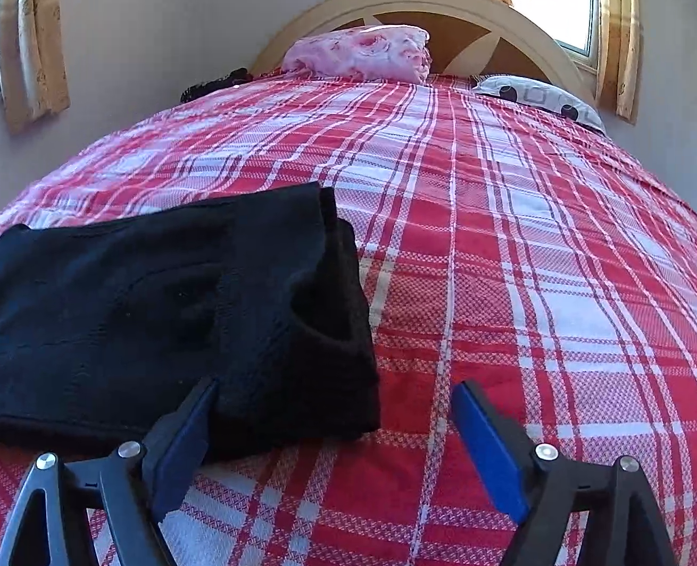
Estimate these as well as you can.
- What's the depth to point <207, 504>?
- about 9.2 centimetres
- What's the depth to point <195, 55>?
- about 145.3 centimetres
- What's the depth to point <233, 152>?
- about 34.4 centimetres
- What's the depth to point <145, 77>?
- about 124.4 centimetres
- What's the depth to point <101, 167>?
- about 36.2 centimetres
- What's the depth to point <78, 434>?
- about 8.7 centimetres
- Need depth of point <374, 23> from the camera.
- about 122.2 centimetres
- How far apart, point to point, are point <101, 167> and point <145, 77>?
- about 146.4 centimetres
